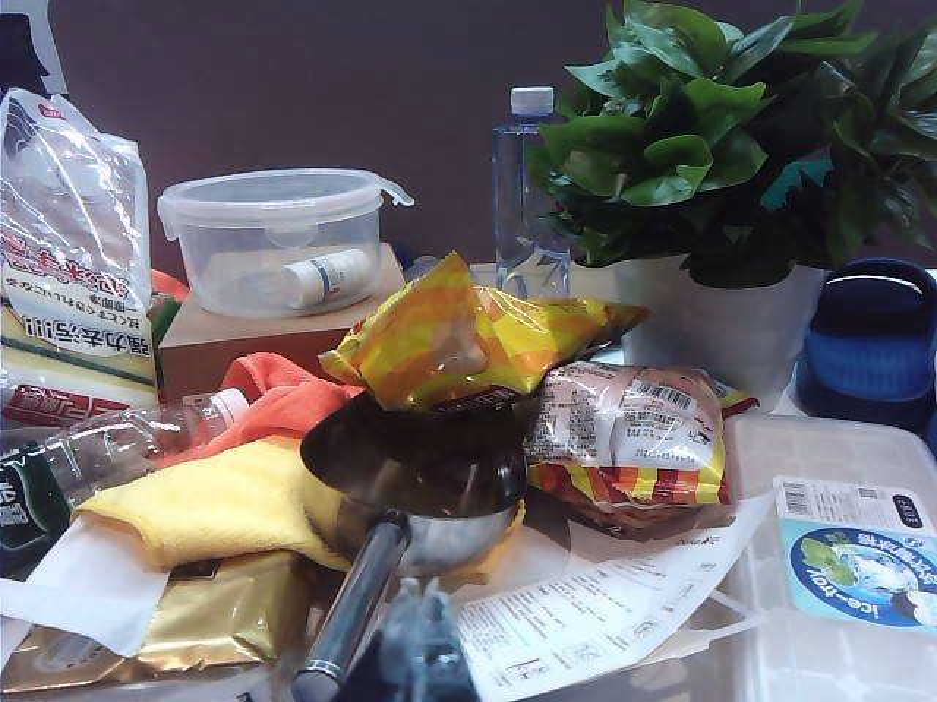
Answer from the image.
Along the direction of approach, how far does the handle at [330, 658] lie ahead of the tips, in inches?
3
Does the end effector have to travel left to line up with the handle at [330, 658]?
Yes
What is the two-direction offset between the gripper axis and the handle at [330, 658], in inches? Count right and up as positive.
[-2, -5]
